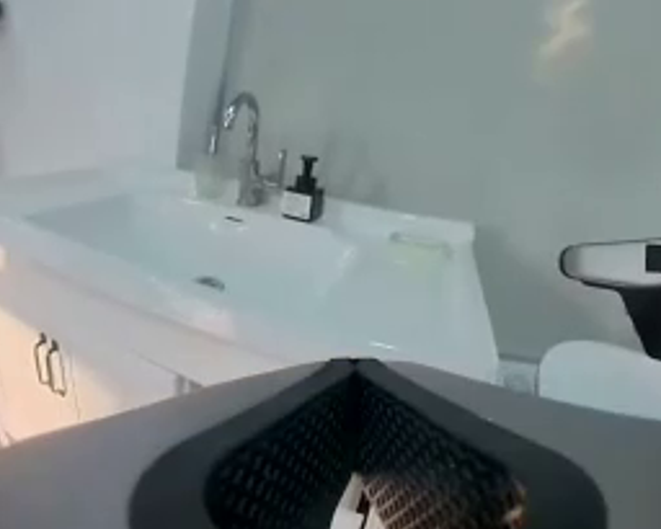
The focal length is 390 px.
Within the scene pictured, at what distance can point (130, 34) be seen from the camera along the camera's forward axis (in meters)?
0.921

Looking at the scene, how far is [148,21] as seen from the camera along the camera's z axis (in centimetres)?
88.9

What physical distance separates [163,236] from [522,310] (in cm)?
91.6

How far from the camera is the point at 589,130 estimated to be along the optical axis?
78.7 cm

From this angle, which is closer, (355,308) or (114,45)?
(355,308)

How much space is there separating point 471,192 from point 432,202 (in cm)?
10.1

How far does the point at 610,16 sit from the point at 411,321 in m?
0.880

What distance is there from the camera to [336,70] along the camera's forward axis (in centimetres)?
92.6

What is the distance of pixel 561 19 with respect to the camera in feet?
2.354

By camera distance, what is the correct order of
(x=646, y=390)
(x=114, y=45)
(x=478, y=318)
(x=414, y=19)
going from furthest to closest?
(x=114, y=45), (x=414, y=19), (x=646, y=390), (x=478, y=318)

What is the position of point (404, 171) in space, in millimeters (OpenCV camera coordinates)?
(187, -232, 957)

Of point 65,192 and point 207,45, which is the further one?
point 207,45

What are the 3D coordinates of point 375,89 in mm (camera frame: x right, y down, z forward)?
(115, -442, 911)

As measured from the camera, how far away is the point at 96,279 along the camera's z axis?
512 mm

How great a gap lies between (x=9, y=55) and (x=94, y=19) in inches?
22.43

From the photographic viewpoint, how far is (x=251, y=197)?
87.5cm

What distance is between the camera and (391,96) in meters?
0.905

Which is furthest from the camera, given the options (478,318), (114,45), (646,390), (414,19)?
(114,45)

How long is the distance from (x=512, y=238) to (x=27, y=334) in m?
1.078

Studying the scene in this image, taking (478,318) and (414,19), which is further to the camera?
(414,19)

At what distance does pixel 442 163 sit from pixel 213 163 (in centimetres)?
56.3

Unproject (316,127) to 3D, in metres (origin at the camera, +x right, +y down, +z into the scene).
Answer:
(-0.040, -0.362, 0.992)

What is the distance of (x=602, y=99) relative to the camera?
75.3 cm
